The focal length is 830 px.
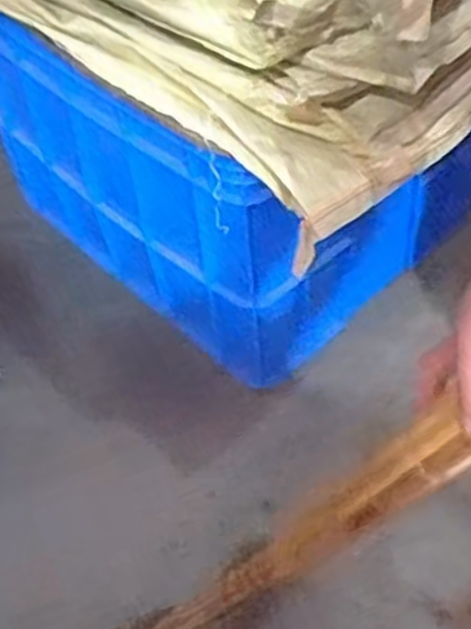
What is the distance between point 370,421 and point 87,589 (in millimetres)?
394

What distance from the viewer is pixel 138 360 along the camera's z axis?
3.783 ft

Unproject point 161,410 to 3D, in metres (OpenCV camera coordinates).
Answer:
(-0.095, 0.124, 1.100)

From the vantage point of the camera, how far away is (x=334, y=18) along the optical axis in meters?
0.71

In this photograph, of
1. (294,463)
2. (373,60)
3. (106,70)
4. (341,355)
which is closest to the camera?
(373,60)

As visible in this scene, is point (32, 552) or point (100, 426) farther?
point (100, 426)

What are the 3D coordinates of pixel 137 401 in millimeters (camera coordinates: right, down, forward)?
(-128, 113, 1115)

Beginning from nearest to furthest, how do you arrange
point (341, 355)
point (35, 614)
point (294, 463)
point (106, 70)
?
point (106, 70) → point (35, 614) → point (294, 463) → point (341, 355)

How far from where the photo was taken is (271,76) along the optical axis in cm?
77.3

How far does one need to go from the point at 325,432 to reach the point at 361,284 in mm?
225

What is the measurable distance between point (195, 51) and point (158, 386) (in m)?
0.49

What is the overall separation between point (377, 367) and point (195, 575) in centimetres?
36.0

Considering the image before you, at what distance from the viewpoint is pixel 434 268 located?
1227 millimetres

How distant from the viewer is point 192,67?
2.597ft

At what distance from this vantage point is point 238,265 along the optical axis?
0.95m

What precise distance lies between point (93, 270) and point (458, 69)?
2.056 feet

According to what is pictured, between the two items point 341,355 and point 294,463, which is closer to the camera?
point 294,463

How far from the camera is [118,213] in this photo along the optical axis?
105.6cm

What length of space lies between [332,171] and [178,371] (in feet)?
1.50

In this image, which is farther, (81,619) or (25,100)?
(25,100)

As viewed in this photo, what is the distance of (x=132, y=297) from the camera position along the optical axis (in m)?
1.20

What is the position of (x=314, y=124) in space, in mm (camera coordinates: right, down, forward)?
(77, -184, 795)

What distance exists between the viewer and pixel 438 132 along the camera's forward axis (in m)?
0.82
